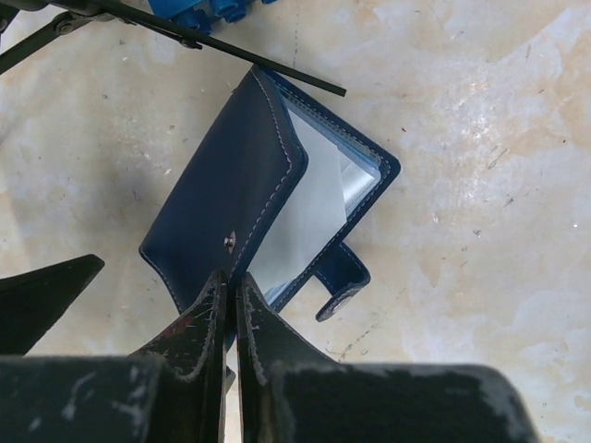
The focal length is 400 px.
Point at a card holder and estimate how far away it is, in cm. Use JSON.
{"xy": [286, 175], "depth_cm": 12.4}
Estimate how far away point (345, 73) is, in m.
0.163
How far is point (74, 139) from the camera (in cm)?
19.9
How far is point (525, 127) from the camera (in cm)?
15.5
